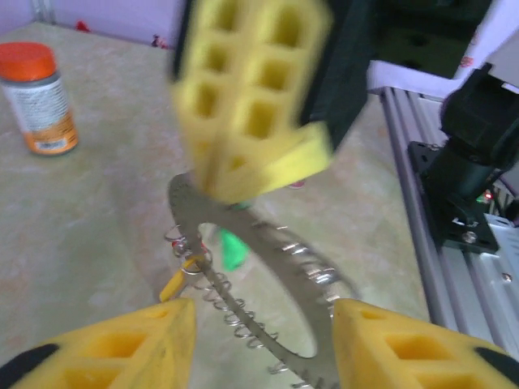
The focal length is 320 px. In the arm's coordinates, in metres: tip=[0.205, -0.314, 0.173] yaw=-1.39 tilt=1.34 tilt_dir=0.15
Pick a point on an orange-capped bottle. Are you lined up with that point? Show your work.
Orange-capped bottle: at (39, 97)
Going straight down, the gripper lands: below the picture
Gap right in the picture ≈ -0.216 m
Gap up in the picture ≈ 0.242 m
Picture right, in the arm's axes = (cos(yaw), sin(yaw)) = (cos(-1.39), sin(-1.39)) = (0.180, -0.984)
Picture up, in the arm's axes = (-sin(yaw), cos(yaw)) = (0.984, 0.180)
Move = gap right × picture right + gap up × picture up = -0.216 × (0.180, -0.984) + 0.242 × (0.984, 0.180) = (0.199, 0.256) m
New position = tip + move = (0.205, -0.314) + (0.199, 0.256) = (0.404, -0.058) m
Distance to move = √(0.199² + 0.256²) = 0.324 m
Lined up (within 0.02 m)? 0.324 ≥ 0.02, so no
